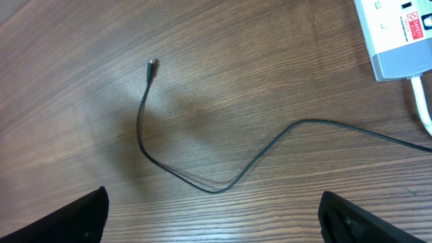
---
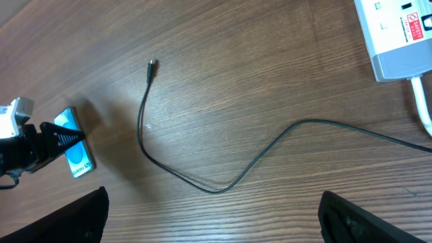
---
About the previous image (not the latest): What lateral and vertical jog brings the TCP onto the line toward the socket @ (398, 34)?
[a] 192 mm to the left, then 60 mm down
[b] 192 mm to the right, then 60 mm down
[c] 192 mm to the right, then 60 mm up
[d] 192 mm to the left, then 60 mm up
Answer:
c
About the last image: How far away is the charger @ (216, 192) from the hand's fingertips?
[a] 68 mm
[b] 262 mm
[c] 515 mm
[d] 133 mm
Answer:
b
